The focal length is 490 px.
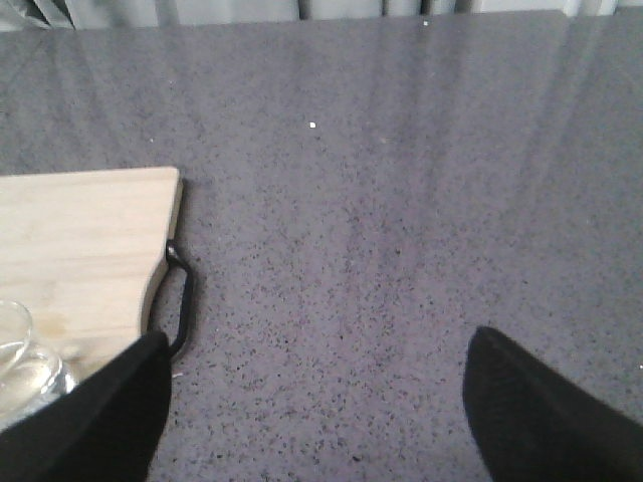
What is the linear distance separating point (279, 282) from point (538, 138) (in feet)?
0.936

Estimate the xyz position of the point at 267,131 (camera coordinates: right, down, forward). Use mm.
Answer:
(-55, -96, 472)

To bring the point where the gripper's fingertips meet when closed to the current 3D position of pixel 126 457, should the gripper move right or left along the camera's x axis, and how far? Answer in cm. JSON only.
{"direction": "left", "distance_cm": 3.7}

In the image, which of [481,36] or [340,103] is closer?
[340,103]

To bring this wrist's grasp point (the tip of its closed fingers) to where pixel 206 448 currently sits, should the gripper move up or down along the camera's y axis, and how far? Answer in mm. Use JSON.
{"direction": "down", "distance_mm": 84}

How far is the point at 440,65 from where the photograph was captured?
1.838 ft

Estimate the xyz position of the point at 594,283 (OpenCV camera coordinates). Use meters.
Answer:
(0.185, 0.036, 0.341)

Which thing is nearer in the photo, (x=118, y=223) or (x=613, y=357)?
(x=613, y=357)

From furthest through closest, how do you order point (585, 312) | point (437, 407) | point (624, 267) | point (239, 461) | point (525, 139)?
point (525, 139), point (624, 267), point (585, 312), point (437, 407), point (239, 461)

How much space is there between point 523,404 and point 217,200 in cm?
34.3

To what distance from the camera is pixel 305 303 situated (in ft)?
1.083

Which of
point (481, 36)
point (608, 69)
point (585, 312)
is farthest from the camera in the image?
point (481, 36)

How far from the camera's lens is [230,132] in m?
0.472

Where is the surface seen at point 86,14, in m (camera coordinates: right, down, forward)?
(-0.304, -0.275, 0.632)

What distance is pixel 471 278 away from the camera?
1.131ft

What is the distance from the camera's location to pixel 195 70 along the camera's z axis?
0.559 metres

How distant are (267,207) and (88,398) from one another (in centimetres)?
31.8

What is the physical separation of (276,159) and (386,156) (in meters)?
0.099

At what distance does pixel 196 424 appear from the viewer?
27.3 cm

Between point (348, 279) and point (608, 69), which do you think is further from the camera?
point (608, 69)

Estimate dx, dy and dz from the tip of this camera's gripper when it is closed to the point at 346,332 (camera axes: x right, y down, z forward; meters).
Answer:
(0.013, 0.033, 0.197)

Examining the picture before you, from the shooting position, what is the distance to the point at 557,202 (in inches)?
15.68

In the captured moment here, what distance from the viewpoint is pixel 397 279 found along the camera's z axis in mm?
344

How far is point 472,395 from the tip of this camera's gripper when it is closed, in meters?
0.033

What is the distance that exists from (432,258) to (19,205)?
0.314 meters

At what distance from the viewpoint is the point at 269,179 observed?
42.2 cm

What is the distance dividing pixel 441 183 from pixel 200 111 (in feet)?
0.827
